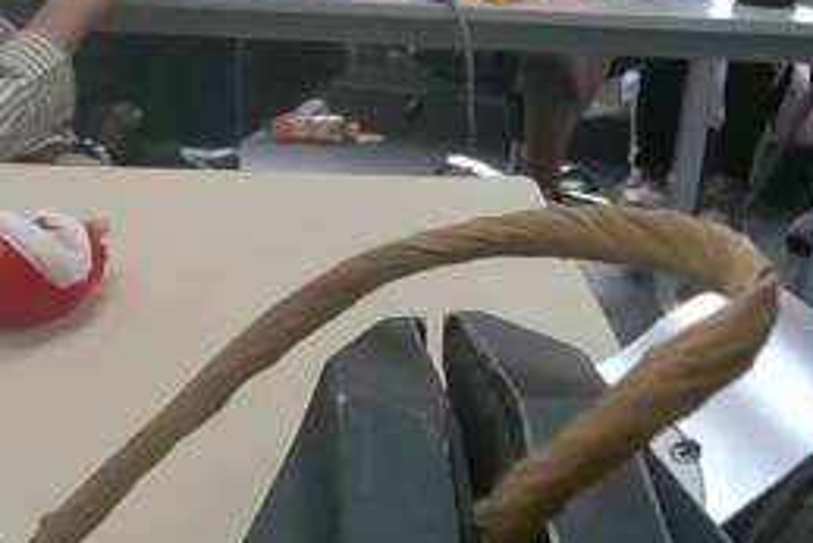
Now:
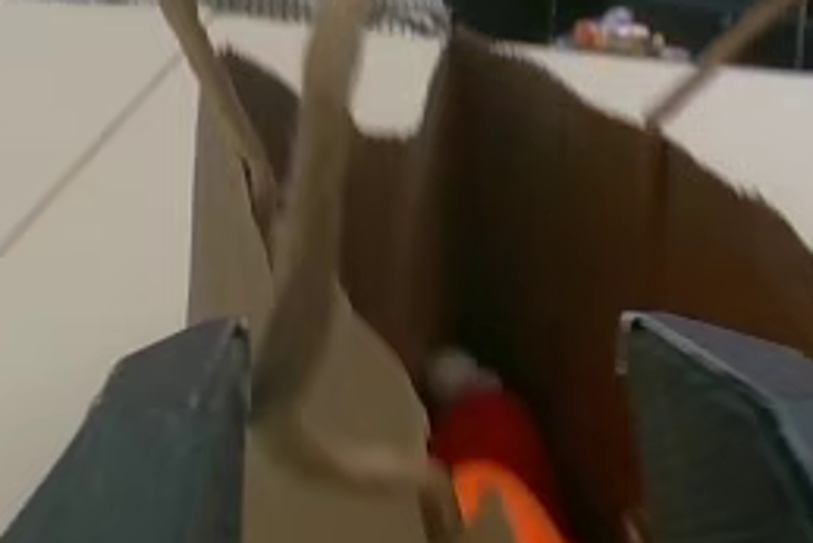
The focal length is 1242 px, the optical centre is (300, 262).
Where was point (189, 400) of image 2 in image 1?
on the gripper
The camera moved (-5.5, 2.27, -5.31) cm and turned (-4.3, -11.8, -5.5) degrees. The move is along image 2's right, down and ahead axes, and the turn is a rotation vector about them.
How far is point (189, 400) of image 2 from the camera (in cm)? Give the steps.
Match in image 1: it moves with the camera, so can't triangulate
Depth ≈ 8.0 cm
